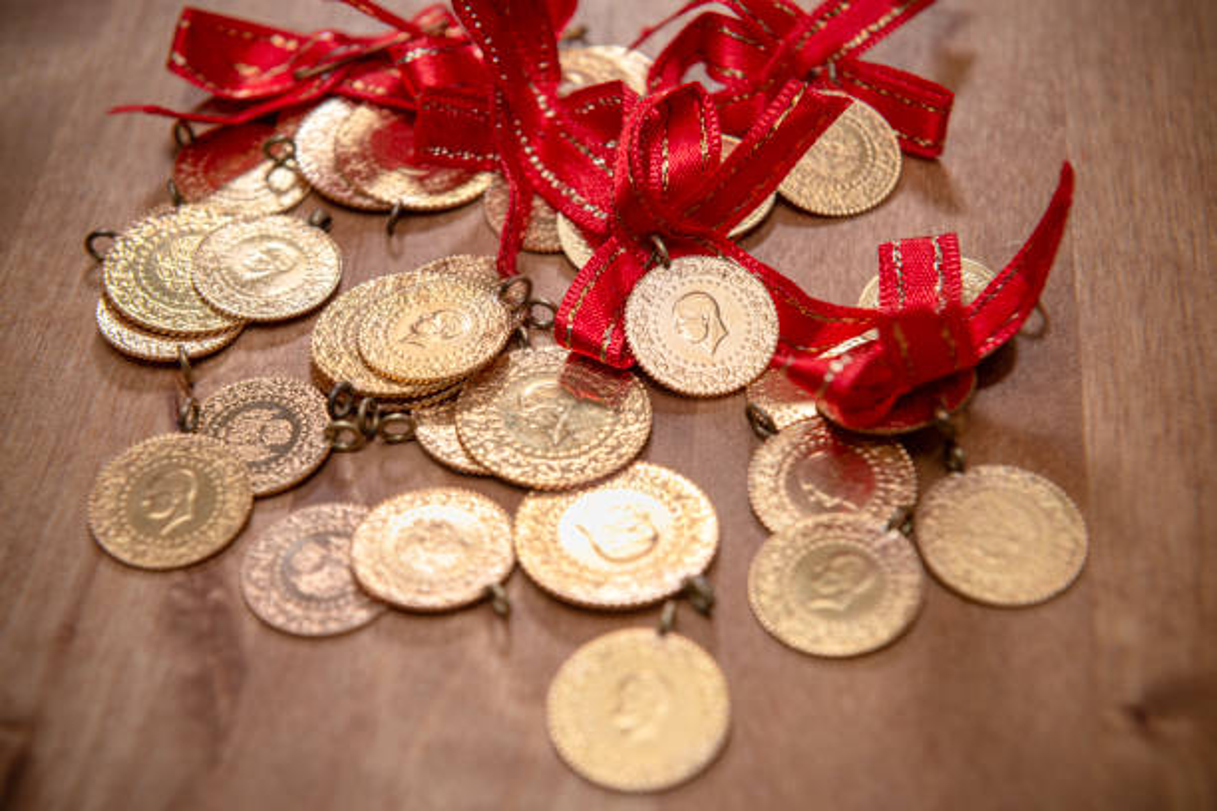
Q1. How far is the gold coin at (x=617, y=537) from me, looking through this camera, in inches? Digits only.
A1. 6.8

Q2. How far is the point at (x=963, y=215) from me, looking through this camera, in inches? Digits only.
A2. 8.0

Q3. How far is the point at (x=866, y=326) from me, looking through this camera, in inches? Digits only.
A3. 7.3

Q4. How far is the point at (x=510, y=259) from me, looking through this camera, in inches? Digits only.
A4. 7.7

